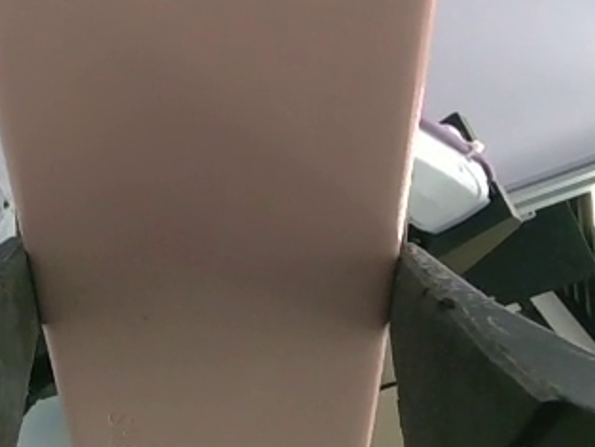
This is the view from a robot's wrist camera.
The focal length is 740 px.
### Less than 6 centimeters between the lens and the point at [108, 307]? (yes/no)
No

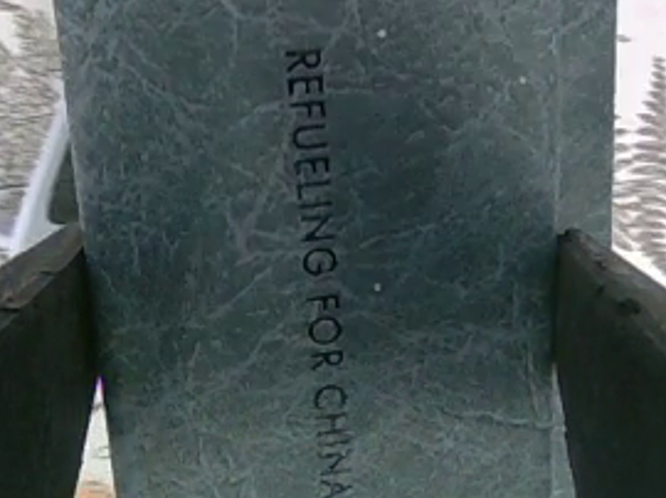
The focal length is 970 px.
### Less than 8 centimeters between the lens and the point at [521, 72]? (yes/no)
No

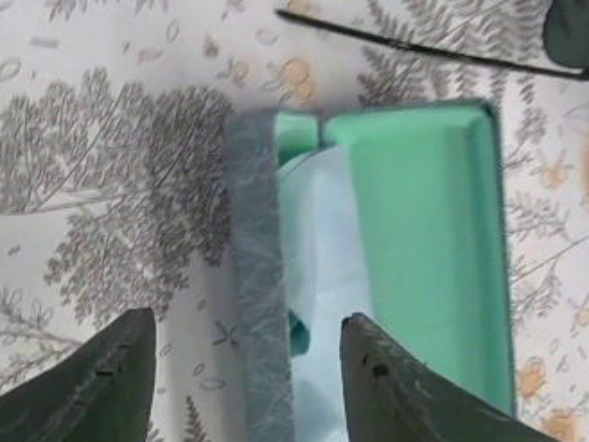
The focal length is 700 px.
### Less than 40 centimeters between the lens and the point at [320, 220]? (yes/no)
Yes

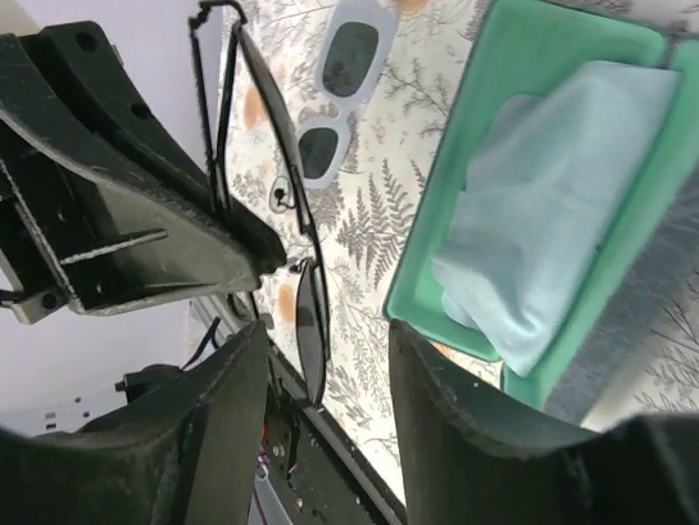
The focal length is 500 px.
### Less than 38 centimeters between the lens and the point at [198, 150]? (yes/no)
No

